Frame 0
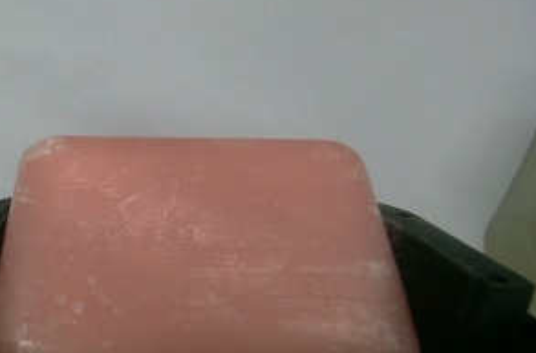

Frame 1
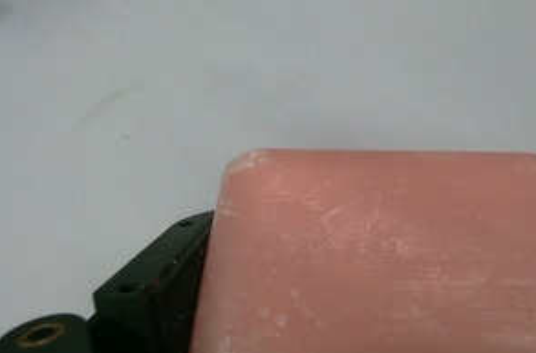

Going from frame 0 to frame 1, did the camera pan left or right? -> left
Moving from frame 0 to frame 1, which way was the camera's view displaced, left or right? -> left
